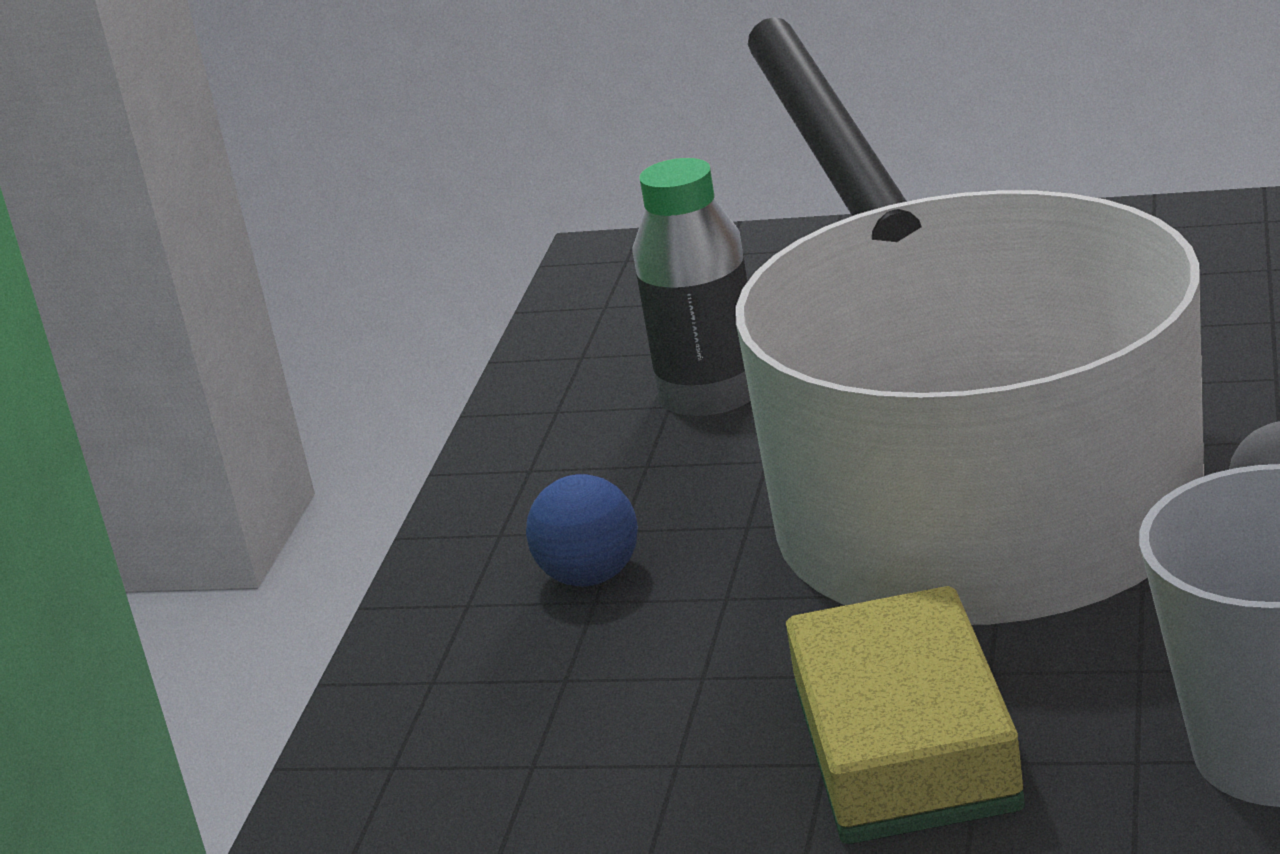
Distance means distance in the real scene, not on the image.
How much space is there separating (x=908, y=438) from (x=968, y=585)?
6.3cm

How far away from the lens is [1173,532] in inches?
29.80

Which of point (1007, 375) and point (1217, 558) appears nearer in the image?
point (1217, 558)

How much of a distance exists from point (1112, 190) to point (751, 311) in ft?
7.194

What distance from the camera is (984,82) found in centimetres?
340.8

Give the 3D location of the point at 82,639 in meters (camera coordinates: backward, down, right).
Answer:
(-1.363, 0.121, -0.318)

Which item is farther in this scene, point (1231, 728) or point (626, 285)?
point (626, 285)

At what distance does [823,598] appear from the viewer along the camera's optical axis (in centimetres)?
88.8

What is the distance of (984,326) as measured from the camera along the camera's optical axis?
979mm

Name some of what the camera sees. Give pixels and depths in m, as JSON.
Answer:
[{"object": "pot", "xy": [956, 319], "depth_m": 0.979}, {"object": "ball", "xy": [581, 530], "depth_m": 0.896}]

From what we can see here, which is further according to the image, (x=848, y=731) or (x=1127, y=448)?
(x=1127, y=448)

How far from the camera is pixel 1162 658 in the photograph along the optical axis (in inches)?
32.35

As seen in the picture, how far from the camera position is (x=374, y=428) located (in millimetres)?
2764

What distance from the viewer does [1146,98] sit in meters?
3.261

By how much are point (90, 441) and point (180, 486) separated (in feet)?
0.333

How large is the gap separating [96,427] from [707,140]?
1228 millimetres

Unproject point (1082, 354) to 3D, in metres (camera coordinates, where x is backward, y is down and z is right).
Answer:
(-0.967, -0.029, 0.179)

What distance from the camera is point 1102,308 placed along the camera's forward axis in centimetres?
95.0
